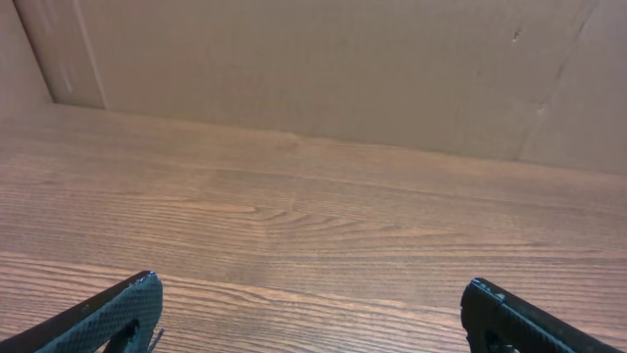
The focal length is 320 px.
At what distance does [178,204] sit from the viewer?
389mm

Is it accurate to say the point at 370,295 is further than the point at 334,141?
No

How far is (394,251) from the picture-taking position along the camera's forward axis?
1.174 feet

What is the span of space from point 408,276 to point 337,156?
266 mm

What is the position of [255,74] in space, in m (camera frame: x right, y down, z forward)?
(-0.105, -0.181, 0.557)

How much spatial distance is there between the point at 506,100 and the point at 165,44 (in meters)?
0.603

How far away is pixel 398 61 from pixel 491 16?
5.99 inches

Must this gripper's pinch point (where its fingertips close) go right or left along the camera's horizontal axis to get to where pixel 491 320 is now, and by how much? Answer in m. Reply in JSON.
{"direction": "right", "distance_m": 0.047}

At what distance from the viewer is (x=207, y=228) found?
0.357m

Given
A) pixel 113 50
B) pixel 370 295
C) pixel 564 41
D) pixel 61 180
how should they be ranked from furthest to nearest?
1. pixel 113 50
2. pixel 564 41
3. pixel 61 180
4. pixel 370 295

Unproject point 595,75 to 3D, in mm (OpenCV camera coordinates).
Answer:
(473, -171, 531)

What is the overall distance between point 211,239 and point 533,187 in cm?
51.5

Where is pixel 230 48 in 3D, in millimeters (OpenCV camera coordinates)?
(-142, -218, 537)

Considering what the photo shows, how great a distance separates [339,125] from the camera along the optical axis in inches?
23.61

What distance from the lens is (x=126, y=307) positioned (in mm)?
78

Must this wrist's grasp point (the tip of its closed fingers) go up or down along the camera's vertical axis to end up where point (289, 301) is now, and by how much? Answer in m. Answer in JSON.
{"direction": "down", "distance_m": 0.078}

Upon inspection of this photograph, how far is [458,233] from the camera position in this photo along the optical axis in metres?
0.400

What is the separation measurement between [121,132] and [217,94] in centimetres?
17.3

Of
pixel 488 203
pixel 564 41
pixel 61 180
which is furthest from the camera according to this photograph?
pixel 564 41

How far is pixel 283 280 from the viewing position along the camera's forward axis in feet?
1.005

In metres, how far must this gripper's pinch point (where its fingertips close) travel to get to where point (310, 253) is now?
0.251

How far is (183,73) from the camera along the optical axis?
1.848ft

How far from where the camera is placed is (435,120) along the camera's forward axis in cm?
58.5

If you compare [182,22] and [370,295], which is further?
[182,22]

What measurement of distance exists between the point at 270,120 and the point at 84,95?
1.178 feet

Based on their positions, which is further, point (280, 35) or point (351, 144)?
point (351, 144)

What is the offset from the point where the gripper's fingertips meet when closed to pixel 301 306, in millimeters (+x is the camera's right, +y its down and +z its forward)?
(-11, 81, 188)
